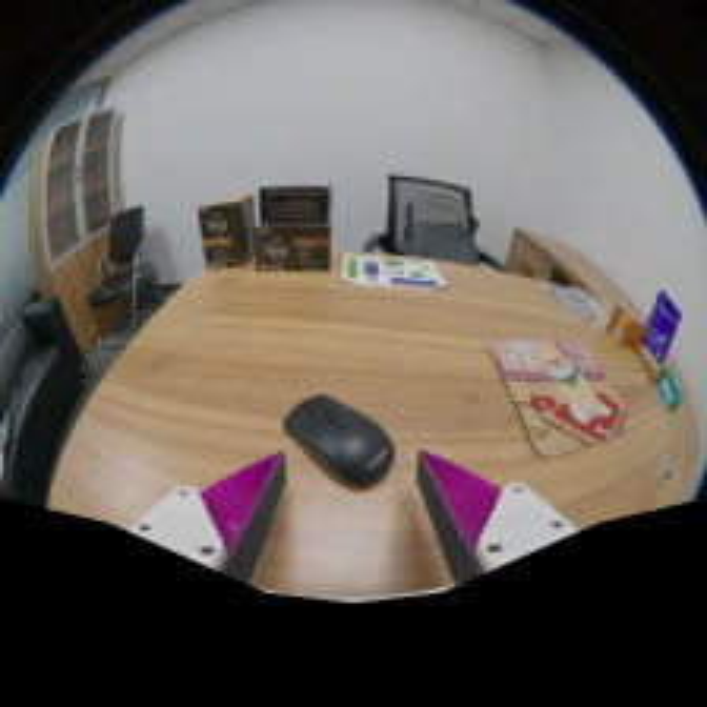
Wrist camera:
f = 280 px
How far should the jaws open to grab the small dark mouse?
2.2 inches

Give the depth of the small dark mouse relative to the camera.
8.6 inches

